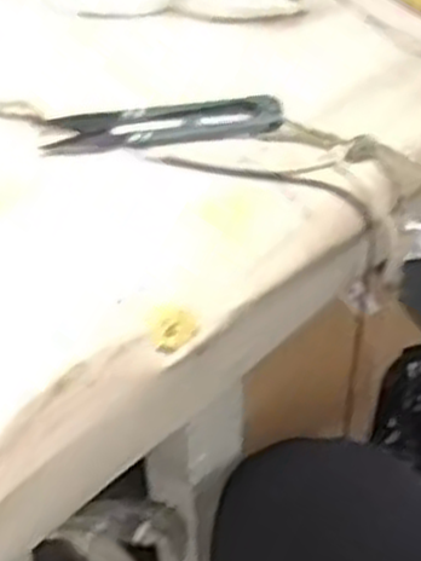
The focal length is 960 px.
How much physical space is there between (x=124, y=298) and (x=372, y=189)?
11.9cm

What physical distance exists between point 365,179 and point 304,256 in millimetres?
42

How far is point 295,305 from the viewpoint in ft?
1.330

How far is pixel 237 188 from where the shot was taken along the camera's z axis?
0.388 m

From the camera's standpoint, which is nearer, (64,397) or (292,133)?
(64,397)

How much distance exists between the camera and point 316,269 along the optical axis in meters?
0.401

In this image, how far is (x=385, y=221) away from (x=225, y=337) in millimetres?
90

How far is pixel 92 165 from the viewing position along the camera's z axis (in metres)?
0.393

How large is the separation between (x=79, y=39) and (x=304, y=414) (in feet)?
2.331

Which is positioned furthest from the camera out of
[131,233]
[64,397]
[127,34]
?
[127,34]

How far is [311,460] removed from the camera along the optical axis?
1.666 feet

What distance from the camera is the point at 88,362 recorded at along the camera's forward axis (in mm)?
332

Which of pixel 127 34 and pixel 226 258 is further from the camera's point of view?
pixel 127 34

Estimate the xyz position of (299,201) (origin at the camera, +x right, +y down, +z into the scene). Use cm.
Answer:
(3.7, -3.3, 39.0)

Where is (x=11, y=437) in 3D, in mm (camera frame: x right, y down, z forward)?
(-65, 51, 324)

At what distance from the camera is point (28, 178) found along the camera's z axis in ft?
1.278

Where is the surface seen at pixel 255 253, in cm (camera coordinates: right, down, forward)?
(1.8, -1.1, 38.5)

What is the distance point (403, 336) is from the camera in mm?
1196

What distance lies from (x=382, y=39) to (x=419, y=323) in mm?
768

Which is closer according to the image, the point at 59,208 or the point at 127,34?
the point at 59,208

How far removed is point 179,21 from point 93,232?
15.2 cm

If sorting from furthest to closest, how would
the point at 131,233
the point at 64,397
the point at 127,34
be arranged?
the point at 127,34 > the point at 131,233 > the point at 64,397

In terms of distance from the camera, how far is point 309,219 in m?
0.391
